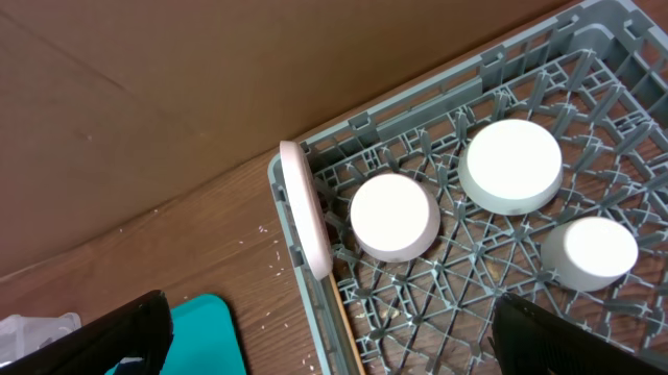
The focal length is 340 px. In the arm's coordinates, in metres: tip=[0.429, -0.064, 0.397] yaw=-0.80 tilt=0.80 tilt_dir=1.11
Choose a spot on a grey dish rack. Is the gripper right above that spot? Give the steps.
Grey dish rack: at (438, 302)
Where the gripper would land: (428, 298)
Error right in the image ≈ 0.013 m
Error up in the image ≈ -0.005 m
Image right, in the arm's axes = (cos(yaw), sin(yaw)) = (cos(-0.80), sin(-0.80)) = (0.697, -0.717)
Image up, in the arm's axes = (-sin(yaw), cos(yaw)) = (0.717, 0.697)
Move = error right × image right + error up × image up = 0.013 × (0.697, -0.717) + (-0.005) × (0.717, 0.697) = (0.005, -0.013) m
Target = tip + move = (0.429, -0.064) + (0.005, -0.013) = (0.434, -0.077) m
Length of the move = √(0.005² + (-0.013)²) = 0.014 m
Lined up (within 0.02 m)? 0.014 < 0.02, so yes
